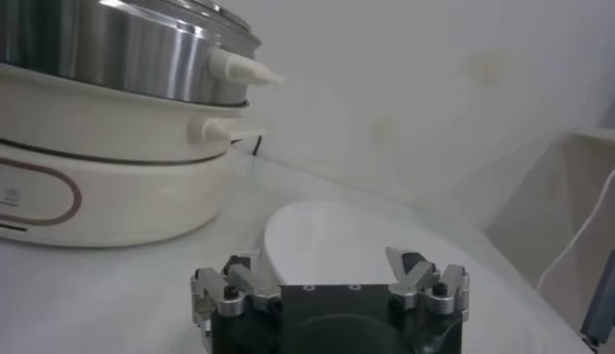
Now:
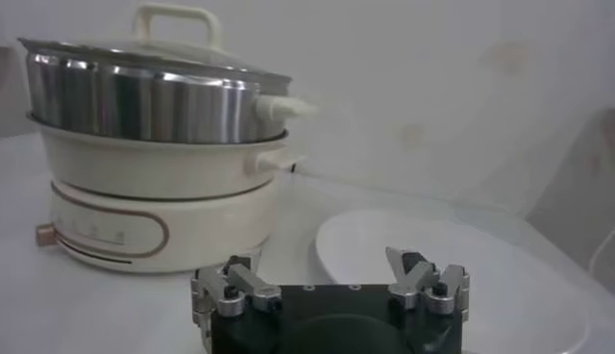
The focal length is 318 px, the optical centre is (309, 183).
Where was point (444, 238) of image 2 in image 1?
[401, 241]
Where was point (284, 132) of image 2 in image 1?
[245, 102]
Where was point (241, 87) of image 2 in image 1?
[199, 34]
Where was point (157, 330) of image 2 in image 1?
[45, 319]
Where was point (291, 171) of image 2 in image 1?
[251, 153]
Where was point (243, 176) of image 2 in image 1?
[187, 143]
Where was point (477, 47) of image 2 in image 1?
[457, 53]
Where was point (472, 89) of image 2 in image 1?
[446, 95]
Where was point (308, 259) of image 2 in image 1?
[255, 248]
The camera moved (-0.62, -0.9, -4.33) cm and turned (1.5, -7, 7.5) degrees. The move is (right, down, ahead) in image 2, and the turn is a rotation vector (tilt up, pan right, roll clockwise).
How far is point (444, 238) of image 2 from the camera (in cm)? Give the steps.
In image 1: (401, 241)
Lens distortion: small
With the camera's turn undone = (401, 241) rotated by (-1.5, 7, -7.5) degrees = (453, 237)
Disparity in x = 453 - 444 = 9 px, too small to triangulate
Depth by eye ≈ 50.6 cm
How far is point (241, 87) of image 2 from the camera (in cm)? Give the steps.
In image 1: (199, 34)
Lens distortion: small
With the camera's turn undone = (199, 34) rotated by (-1.5, 7, -7.5) degrees = (225, 62)
Disparity in y = 62 - 87 = -25 px
Pixels from centre = 62 - 183 = -121 px
Depth = (focal length * move down - pixels from centre * move ahead) / disparity = (318 * (-0.9) - (-121) * (-4.33)) / (-25) = (-286.2 - 523.93) / (-25) = -810.13 / (-25) = 32.4 cm
